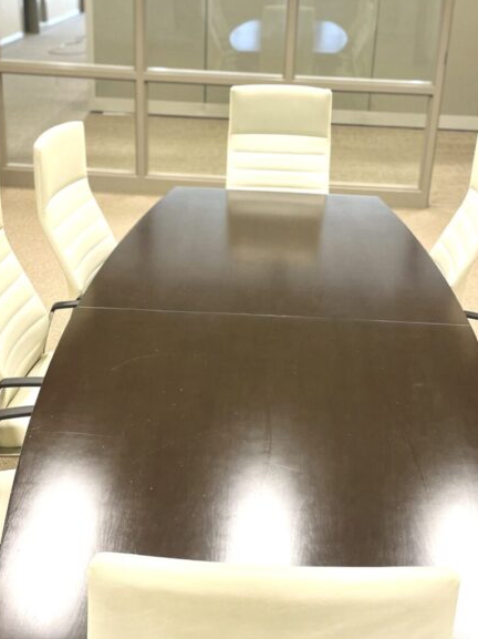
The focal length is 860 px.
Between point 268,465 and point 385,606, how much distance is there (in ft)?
2.68

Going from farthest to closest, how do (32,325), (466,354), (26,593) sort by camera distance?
(32,325)
(466,354)
(26,593)

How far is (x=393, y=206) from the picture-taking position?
607cm

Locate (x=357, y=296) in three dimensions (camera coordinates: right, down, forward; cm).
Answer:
(38, -7, 277)

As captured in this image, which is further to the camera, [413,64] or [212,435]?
[413,64]

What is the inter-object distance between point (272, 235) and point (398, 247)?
480 millimetres

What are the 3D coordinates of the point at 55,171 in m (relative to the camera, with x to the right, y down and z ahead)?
(-0.67, -0.54, 3.17)

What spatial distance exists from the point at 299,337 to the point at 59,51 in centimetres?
440

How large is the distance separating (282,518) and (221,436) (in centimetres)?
31

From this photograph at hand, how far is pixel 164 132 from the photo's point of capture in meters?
6.13

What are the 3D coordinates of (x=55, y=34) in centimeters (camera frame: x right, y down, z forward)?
(-157, -245, 750)

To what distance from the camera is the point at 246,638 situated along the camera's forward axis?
103 centimetres

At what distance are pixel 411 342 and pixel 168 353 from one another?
27.2 inches

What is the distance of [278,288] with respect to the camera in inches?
110

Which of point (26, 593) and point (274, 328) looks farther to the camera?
point (274, 328)

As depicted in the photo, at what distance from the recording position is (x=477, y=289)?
4.77m

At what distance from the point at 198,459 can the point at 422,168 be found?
457cm

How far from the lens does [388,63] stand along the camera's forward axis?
5830 millimetres

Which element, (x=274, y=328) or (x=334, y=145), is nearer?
(x=274, y=328)

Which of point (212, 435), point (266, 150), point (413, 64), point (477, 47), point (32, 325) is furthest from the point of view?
point (477, 47)

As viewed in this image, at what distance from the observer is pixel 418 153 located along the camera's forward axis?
240 inches

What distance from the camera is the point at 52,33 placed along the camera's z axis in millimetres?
7968

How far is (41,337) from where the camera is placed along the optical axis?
2.94 metres
